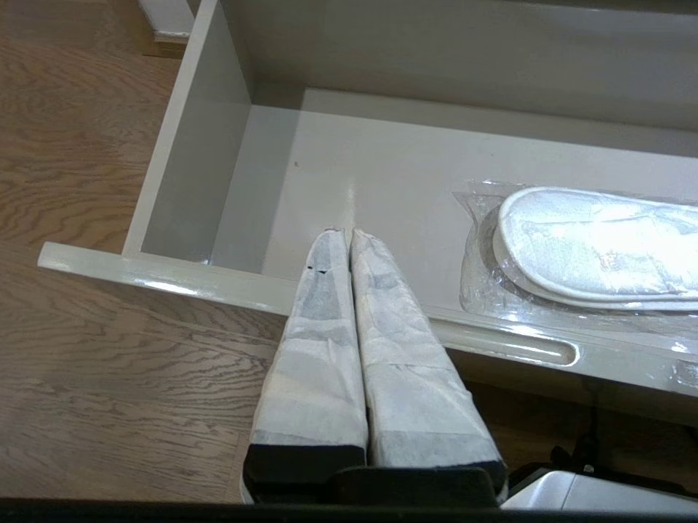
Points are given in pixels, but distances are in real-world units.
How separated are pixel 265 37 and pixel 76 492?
817 millimetres

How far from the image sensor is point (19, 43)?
1116mm

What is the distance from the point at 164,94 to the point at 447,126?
0.76m

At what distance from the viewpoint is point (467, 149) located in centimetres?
55.5

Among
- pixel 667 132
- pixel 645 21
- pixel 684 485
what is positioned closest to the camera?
pixel 645 21

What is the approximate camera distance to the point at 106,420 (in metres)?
0.85

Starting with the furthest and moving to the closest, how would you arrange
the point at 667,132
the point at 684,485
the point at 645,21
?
the point at 684,485, the point at 667,132, the point at 645,21

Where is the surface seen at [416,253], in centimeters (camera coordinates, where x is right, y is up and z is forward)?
(7.2, 0.8, 52.5)

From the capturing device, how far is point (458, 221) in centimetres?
53.4

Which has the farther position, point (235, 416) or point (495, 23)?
point (235, 416)

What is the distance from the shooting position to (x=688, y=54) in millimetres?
441

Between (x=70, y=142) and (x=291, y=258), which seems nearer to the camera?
(x=291, y=258)

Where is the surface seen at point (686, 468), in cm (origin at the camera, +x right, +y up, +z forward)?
(54.3, -33.5, 81.1)

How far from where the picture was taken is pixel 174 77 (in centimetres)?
106.3

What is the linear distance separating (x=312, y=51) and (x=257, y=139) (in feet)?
0.39

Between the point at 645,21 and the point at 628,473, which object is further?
the point at 628,473

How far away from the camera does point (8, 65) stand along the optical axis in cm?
109.8

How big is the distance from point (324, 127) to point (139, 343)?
0.59m

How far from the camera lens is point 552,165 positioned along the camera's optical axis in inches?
21.58

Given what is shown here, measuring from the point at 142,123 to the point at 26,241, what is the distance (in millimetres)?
364

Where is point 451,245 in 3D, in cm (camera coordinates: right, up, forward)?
(11.0, 1.7, 52.7)

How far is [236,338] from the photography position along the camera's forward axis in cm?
88.8

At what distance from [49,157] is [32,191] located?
0.09 metres
